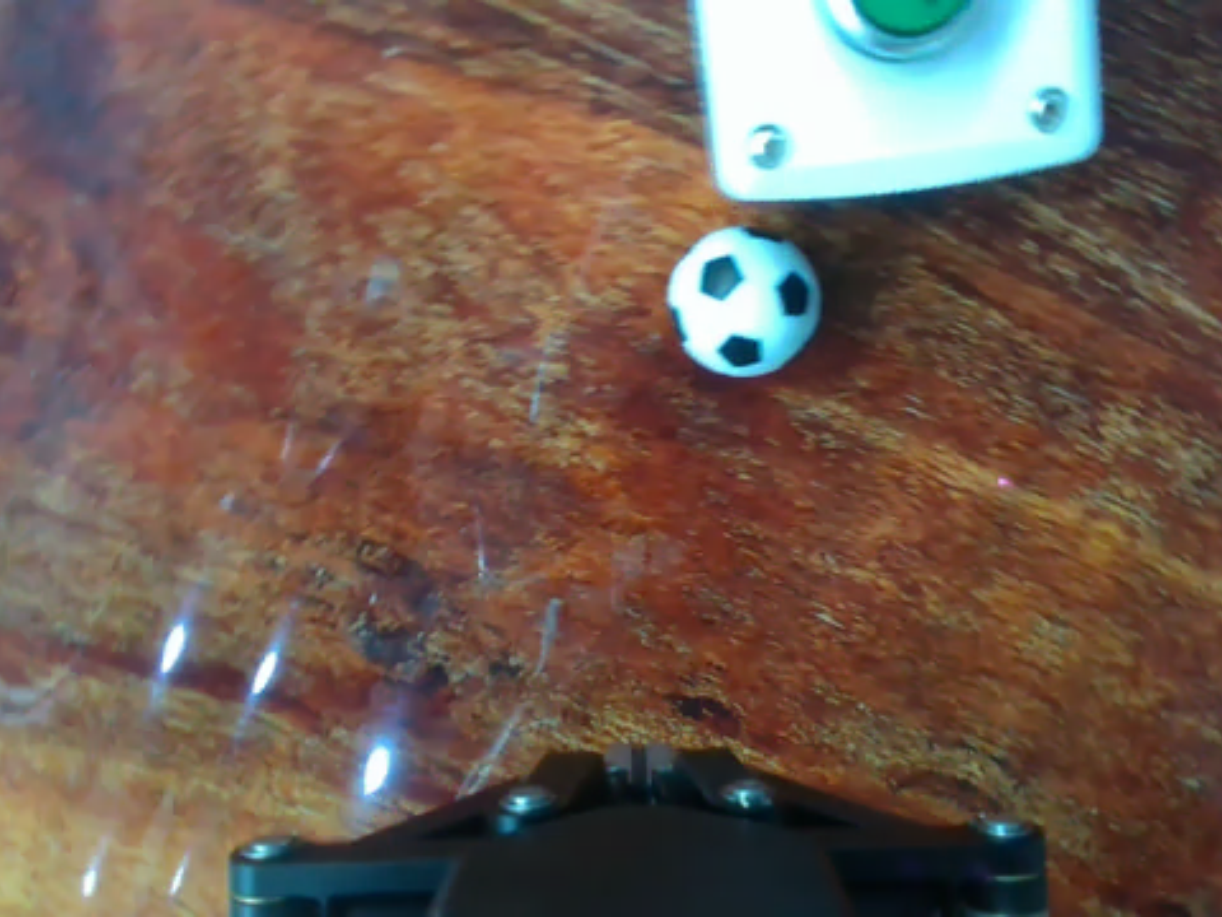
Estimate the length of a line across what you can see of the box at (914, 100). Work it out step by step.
Real size ≈ 7.3 cm
Opposite edges: (703, 100), (1101, 100)
Size in the image = 1101 − 703 = 398 px
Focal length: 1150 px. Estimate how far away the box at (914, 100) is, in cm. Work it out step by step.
Depth = focal length × real size ÷ size in the image = 1150 × 7.3 ÷ 398 = 21.1 cm
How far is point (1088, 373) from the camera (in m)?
0.297
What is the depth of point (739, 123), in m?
0.213
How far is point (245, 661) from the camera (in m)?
0.317
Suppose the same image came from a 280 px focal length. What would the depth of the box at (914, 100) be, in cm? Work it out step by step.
Depth = focal length × real size ÷ size in the image = 280 × 7.3 ÷ 398 = 5.1 cm
